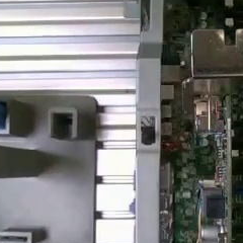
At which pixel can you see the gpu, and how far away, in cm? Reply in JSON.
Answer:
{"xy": [213, 226], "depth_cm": 13.9}

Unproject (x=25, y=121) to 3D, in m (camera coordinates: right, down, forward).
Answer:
(-0.103, 0.001, 0.461)

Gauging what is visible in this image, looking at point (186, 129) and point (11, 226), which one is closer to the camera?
point (186, 129)

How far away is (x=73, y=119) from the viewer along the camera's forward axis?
1.377 ft

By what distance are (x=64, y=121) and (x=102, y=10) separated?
13.6cm

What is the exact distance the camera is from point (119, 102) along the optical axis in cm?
45.8

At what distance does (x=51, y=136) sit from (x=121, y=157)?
0.080 m

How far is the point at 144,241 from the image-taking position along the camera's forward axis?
267mm

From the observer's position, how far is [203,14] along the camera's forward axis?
425mm

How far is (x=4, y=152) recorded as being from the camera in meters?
0.367

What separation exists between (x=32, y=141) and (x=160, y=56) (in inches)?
9.01

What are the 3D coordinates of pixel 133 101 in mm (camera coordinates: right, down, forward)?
(14, -21, 455)

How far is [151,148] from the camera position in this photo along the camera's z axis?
0.275 m

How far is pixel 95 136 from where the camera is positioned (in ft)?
1.499

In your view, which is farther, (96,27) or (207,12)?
(96,27)

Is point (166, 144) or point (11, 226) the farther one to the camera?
point (11, 226)

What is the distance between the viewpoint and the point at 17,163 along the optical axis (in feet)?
1.304
